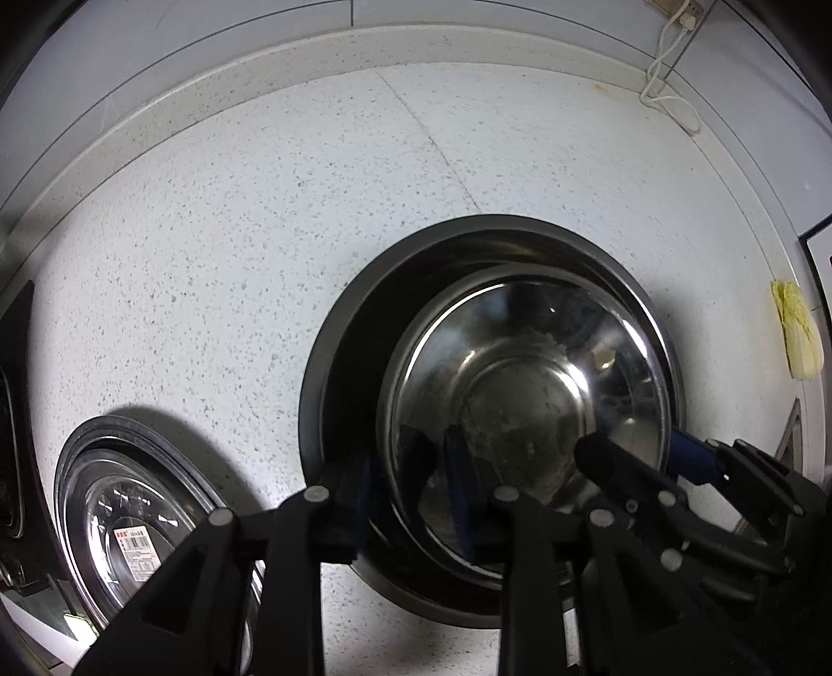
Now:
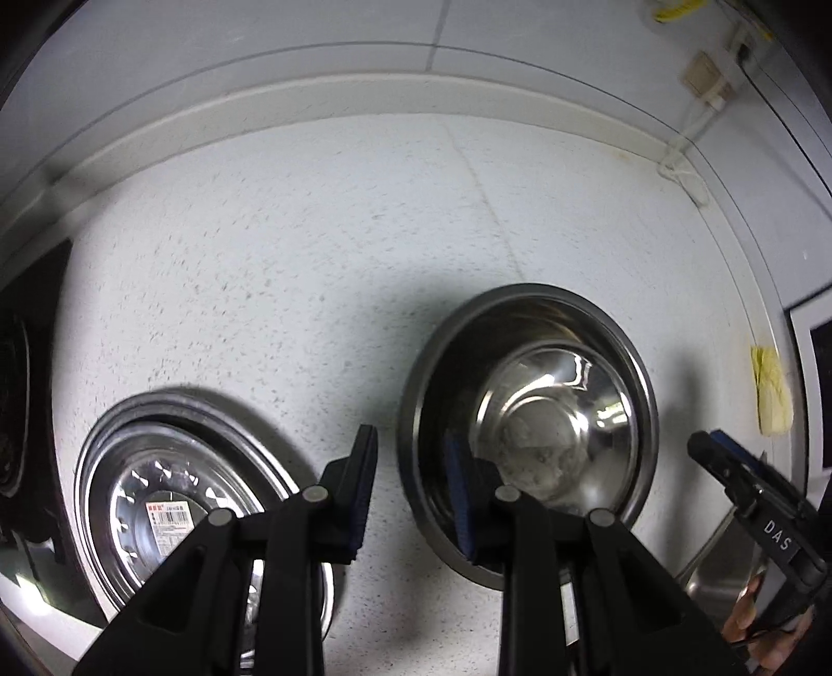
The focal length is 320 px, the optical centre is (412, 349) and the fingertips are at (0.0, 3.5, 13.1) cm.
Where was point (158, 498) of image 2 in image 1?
[122, 524]
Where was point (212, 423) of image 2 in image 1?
[146, 444]
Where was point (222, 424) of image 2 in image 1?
[153, 445]
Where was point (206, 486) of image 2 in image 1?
[158, 509]
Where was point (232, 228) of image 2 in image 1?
[158, 232]
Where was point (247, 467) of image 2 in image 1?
[182, 489]
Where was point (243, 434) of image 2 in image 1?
[171, 453]
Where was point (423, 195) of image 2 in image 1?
[355, 150]
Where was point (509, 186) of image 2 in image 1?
[462, 124]
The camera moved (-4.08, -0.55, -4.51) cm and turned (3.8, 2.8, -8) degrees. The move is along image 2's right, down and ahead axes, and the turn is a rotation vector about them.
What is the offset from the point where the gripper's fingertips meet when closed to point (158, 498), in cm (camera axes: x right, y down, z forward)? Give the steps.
Same point in image 1: (122, 524)
Lens distortion: too large to triangulate
Depth ≈ 14.5 cm
Right of the camera ≈ -16.9 cm
Down from the camera ≈ 10.0 cm
Offset = (right, down, depth) - fingertips = (-16.9, 10.0, 14.5) - (0.0, 3.5, 13.1) = (-16.9, 6.5, 1.4) cm
Between the fingers? no
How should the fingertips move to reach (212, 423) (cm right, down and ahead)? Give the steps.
Same point in image 1: (146, 444)
Lens distortion: too large to triangulate
Depth ≈ 15.8 cm
Right of the camera ≈ -11.7 cm
Down from the camera ≈ 4.3 cm
Offset = (right, down, depth) - fingertips = (-11.7, 4.3, 15.8) - (0.0, 3.5, 13.1) = (-11.7, 0.8, 2.7) cm
Between the fingers? no
